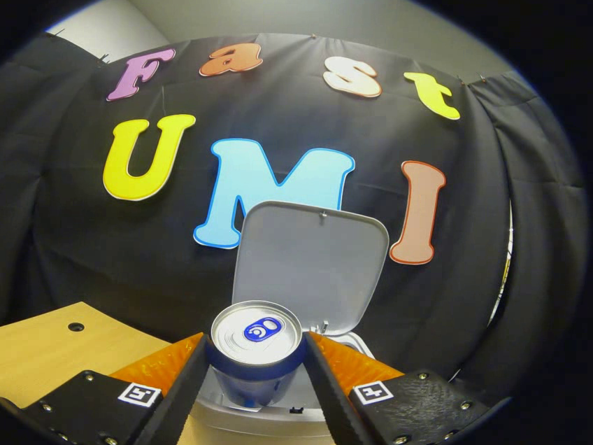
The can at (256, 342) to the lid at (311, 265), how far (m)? 0.162 m
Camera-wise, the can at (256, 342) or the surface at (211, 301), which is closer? The can at (256, 342)
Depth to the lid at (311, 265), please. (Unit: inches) 10.6 in
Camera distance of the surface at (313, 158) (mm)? 500 mm
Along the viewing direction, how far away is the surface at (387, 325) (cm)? 52.3 cm
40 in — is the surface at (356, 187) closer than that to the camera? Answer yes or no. Yes
